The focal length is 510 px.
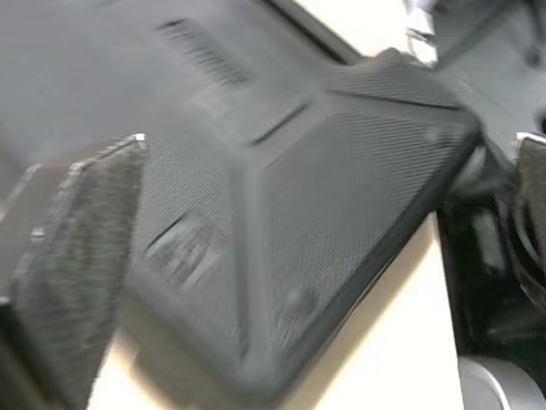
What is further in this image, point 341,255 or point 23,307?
point 341,255

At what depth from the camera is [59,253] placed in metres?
0.07

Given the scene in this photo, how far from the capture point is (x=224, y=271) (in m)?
0.21

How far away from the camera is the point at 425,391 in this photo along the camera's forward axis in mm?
222

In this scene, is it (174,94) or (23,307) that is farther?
(174,94)

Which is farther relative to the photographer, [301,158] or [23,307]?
[301,158]

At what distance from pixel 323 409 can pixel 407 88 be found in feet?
0.66

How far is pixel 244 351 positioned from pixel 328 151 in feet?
0.40

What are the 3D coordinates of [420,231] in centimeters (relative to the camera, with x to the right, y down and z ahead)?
(8.1, 1.5, 27.0)

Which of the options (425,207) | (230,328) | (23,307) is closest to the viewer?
(23,307)

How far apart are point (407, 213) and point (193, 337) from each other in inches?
5.04

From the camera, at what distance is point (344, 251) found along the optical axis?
0.24 m

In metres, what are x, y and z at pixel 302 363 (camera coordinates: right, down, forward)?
(0.012, 0.063, 0.201)

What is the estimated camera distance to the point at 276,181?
0.25 m

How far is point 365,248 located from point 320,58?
0.14 m

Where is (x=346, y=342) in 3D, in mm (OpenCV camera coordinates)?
(33, 62, 226)

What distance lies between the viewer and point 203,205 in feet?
0.75

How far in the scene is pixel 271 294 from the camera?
21.3 cm

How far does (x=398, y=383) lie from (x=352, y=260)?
5.9cm

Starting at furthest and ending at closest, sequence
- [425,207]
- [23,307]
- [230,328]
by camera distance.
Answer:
[425,207] > [230,328] > [23,307]

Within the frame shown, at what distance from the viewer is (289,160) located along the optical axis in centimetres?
25.9

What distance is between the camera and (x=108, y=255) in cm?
8.1

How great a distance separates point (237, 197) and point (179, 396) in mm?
89
